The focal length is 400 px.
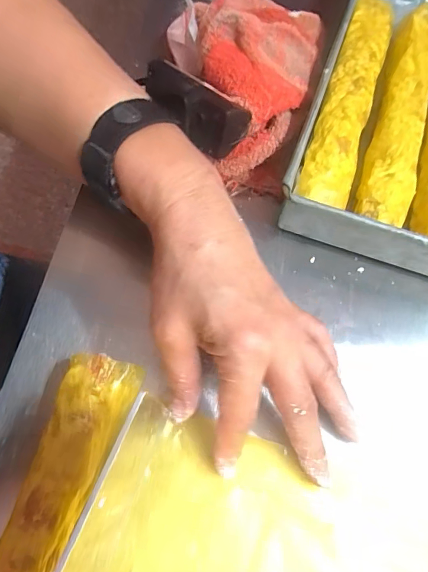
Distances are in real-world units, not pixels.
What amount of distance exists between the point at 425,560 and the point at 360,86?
12.19 inches

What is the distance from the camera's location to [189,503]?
223 mm

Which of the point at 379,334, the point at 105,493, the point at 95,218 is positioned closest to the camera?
the point at 105,493

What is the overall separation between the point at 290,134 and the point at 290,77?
1.63 inches

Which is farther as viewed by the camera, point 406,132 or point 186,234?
point 406,132

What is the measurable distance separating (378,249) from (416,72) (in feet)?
0.479

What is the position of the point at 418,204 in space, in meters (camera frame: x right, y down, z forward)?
(0.144, -0.056, 0.285)

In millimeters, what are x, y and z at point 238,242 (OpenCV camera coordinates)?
(13, -22, 211)

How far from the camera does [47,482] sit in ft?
0.662

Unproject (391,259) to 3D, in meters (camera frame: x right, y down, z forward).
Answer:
(0.121, -0.017, 0.277)

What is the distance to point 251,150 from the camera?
28.5cm

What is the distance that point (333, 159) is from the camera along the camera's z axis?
0.276 m

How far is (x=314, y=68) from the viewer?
0.313m

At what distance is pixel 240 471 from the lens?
0.753 feet

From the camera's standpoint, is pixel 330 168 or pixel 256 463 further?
pixel 330 168

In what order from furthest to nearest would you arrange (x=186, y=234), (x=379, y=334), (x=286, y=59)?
(x=286, y=59)
(x=379, y=334)
(x=186, y=234)

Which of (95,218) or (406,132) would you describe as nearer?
(406,132)

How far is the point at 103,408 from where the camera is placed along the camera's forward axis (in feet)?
0.729

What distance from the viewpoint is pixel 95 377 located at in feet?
0.742

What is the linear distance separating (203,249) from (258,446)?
0.405ft

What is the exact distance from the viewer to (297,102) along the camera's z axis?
29.4 centimetres

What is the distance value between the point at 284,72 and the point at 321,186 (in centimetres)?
9.1
